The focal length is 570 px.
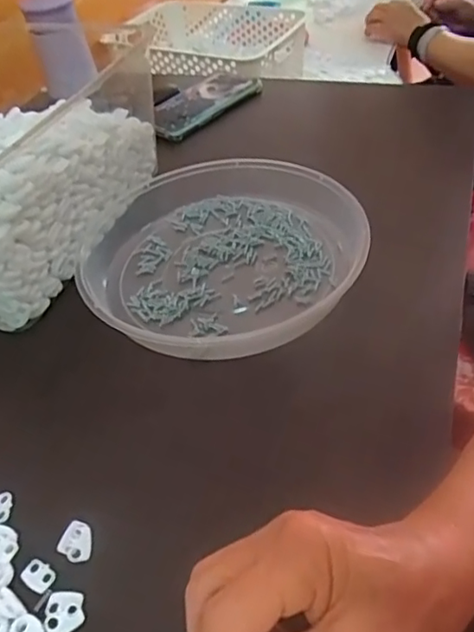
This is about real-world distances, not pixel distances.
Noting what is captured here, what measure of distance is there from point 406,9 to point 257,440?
3.253 feet

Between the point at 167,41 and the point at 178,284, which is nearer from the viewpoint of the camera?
the point at 178,284

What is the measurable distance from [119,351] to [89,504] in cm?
12.6

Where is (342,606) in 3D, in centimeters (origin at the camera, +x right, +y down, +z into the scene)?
(4.0, 10.8, 22.0)

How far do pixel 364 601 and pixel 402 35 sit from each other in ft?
3.69

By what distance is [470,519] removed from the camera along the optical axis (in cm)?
25.4

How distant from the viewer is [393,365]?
405mm

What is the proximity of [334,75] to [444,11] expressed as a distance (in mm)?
295

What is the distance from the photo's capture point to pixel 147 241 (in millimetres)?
528

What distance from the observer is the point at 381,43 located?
1.04 meters

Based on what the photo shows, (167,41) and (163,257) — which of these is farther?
(167,41)

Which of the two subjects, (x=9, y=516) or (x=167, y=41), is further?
(x=167, y=41)

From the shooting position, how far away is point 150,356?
17.04 inches

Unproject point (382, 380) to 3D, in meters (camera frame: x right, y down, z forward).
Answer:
(0.102, 0.045, 0.397)

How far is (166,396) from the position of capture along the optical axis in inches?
16.01

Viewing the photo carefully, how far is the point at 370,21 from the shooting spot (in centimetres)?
105.9

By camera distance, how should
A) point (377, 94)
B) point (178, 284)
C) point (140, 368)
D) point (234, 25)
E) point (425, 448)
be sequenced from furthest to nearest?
point (234, 25) → point (377, 94) → point (178, 284) → point (140, 368) → point (425, 448)

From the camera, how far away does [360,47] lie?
1067 millimetres

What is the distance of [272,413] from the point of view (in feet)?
1.25

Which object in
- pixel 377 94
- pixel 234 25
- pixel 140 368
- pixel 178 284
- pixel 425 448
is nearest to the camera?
pixel 425 448

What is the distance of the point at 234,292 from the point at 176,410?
116 millimetres

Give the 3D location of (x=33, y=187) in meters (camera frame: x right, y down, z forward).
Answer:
(-0.151, -0.096, 0.427)

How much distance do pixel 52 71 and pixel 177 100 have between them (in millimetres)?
189
